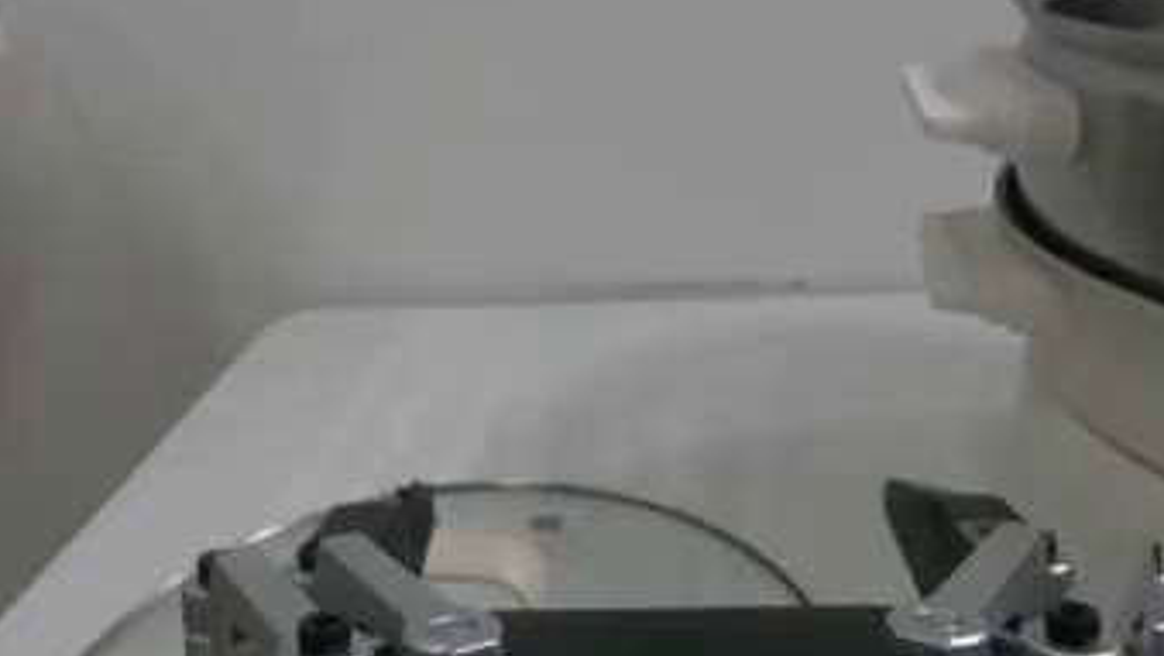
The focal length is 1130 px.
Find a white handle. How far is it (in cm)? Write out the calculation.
Position in the image: (987, 101)
Opposite edges: (915, 104), (1076, 104)
Span in pixels = 1076 - 915 = 161 px
Real span ≈ 4.8 cm
Distance from the camera = focal length · real span / span in pixels = 1130 · 4.8 / 161 = 33.7 cm
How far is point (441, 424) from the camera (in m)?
0.587
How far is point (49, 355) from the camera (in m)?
0.789
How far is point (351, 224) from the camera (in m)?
0.735
